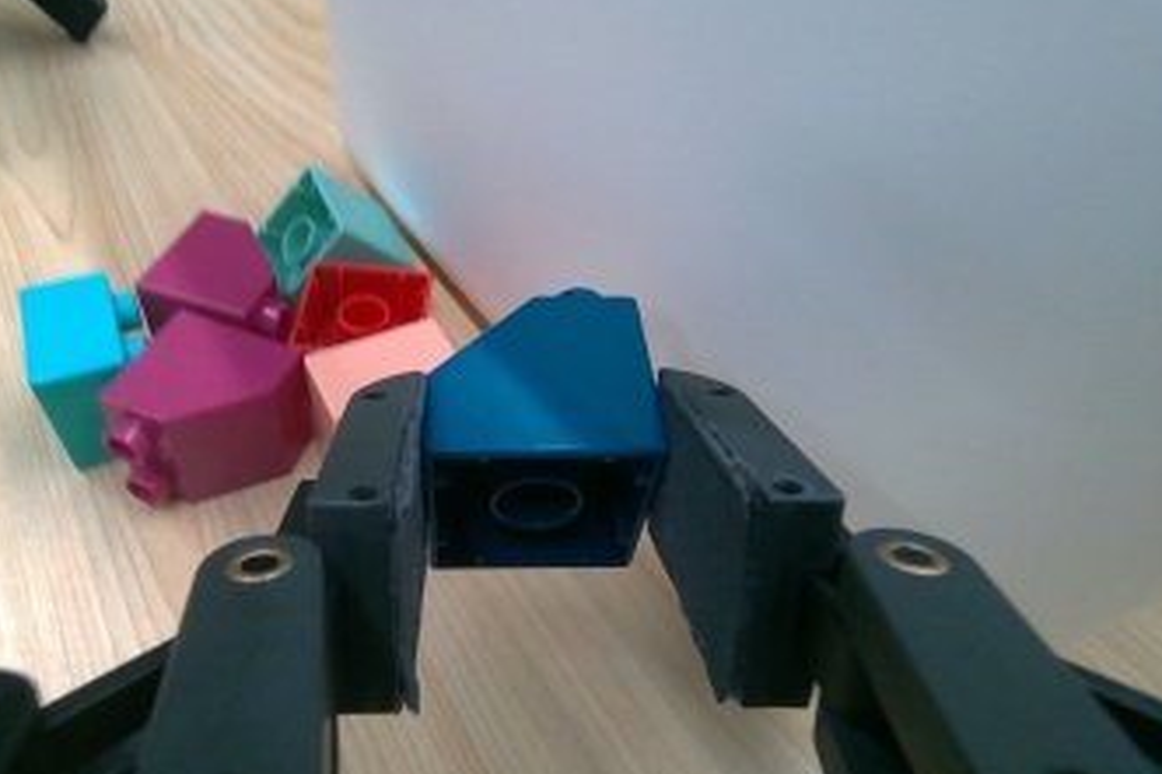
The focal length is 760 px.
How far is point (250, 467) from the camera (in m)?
0.174
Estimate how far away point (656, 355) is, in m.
0.150
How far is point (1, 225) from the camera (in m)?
0.236
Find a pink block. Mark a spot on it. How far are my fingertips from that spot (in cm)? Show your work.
Where the fingertips would meet: at (538, 422), depth ≈ 11.2 cm
Pink block: at (208, 401), depth ≈ 15.6 cm
Ahead = object depth − fingertip depth = 15.6 − 11.2 = 4.4 cm
Right of the fingertips ≈ -6.4 cm
Down from the fingertips ≈ -0.2 cm
Total distance = √(ahead² + right² + down²) = √(4.4² + (-6.4)² + (-0.2)²) = 7.8 cm
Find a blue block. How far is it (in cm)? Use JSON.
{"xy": [544, 422], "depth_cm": 9.6}
